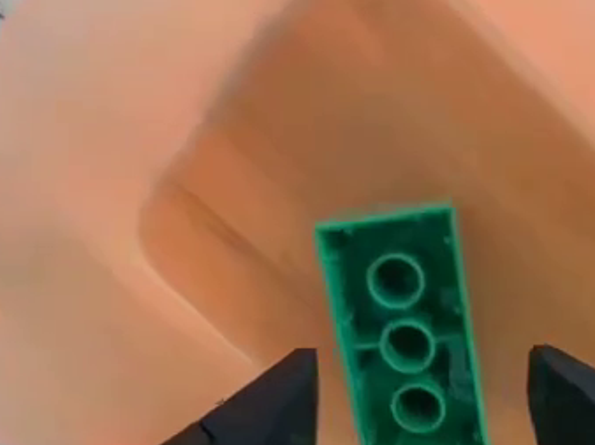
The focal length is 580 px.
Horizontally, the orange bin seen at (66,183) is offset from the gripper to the left.
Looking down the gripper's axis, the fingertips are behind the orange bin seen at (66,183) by 0.07 m.
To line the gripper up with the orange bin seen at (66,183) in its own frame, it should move 0.10 m left and 0.02 m up.
